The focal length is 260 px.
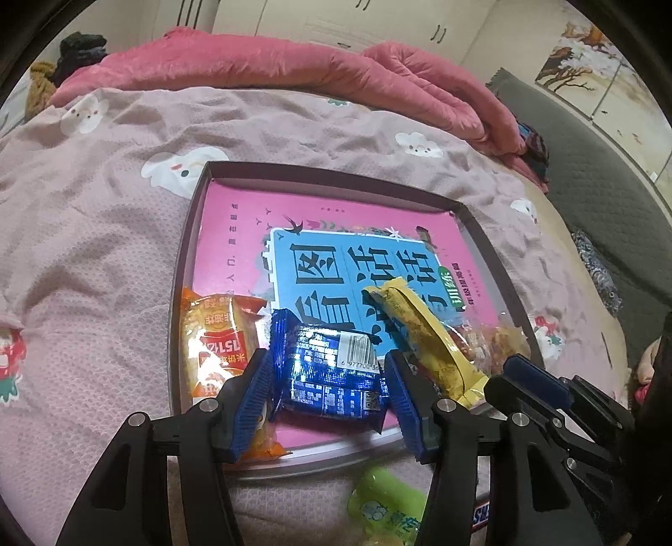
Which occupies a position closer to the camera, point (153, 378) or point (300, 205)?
point (153, 378)

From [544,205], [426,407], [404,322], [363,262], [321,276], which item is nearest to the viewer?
[426,407]

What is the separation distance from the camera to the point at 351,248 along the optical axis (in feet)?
0.719

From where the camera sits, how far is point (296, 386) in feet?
0.401

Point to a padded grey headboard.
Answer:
(587, 185)

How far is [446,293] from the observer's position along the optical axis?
0.753 feet

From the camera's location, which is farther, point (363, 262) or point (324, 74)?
point (324, 74)

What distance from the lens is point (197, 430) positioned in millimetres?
62

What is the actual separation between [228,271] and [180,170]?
0.424 ft

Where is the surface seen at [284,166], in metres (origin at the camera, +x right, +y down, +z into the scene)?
(-0.042, -0.109, 0.213)

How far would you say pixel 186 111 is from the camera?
9.15 inches

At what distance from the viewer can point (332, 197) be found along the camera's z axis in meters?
0.248

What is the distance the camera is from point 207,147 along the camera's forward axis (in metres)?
0.226

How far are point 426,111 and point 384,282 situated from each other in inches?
25.21

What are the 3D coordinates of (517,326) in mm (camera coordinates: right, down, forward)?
(199, 41, 221)

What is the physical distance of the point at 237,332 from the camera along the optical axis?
0.126m

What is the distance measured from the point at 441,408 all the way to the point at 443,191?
1.050ft

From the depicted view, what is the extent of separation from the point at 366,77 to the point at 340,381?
675 millimetres
